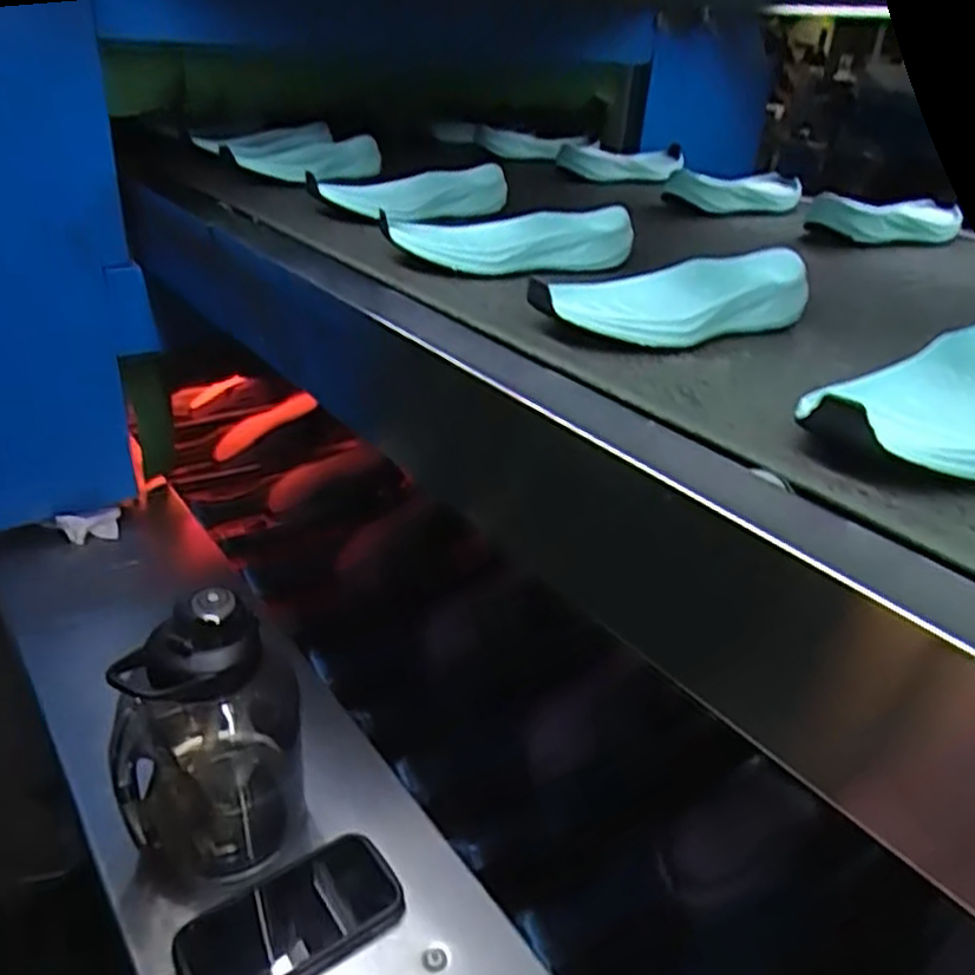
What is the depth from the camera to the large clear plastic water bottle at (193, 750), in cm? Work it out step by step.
Edge pixels: (202, 588), (210, 878)
Physical span across the view ~ 22.2 cm
Span in pixels = sqrt((210 - 202)**2 + (878 - 588)**2) = 290 px
Focal length ~ 810 px
Depth = focal length * physical span / span in pixels = 810 * 22.2 / 290 = 62.0 cm
